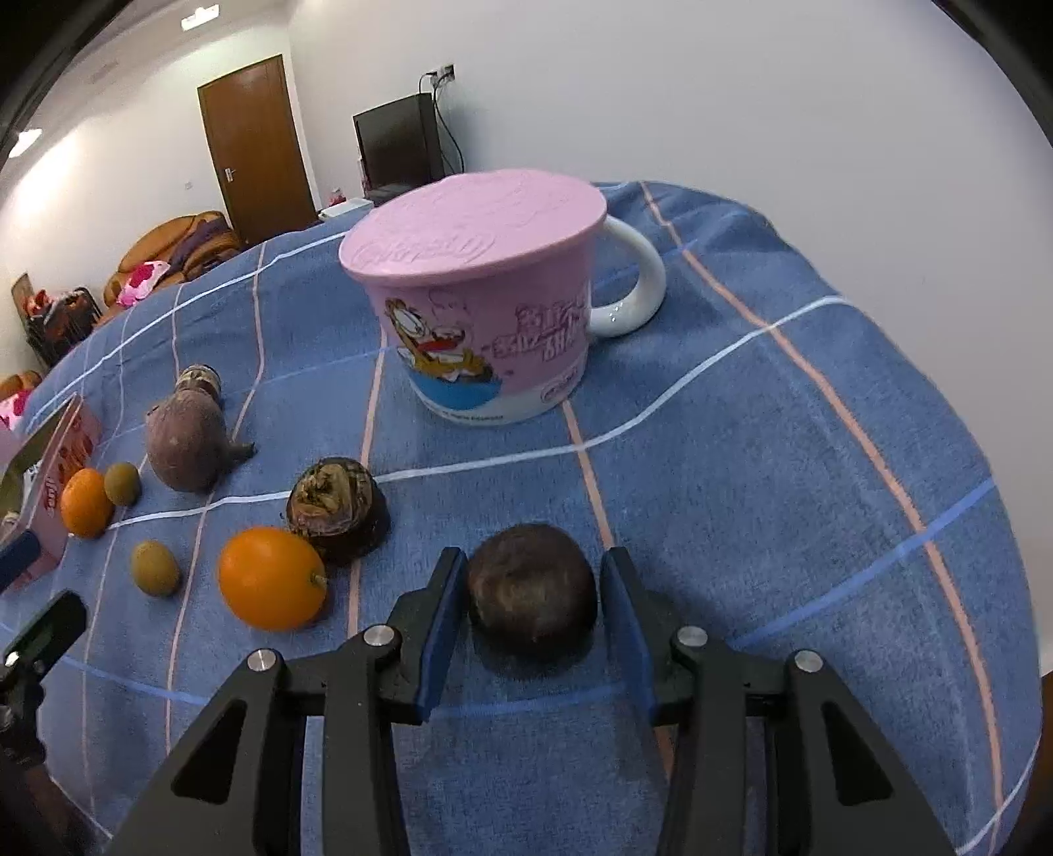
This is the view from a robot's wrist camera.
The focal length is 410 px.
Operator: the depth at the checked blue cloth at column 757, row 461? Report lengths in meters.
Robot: 0.110 m
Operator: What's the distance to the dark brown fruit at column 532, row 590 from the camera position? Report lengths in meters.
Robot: 0.101 m
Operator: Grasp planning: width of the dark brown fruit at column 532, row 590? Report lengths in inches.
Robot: 1.3 in
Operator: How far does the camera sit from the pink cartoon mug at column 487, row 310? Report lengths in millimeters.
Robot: 122 mm
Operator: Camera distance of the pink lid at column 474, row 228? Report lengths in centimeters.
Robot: 12.0 cm
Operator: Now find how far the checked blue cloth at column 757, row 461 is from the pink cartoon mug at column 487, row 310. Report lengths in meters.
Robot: 0.097 m
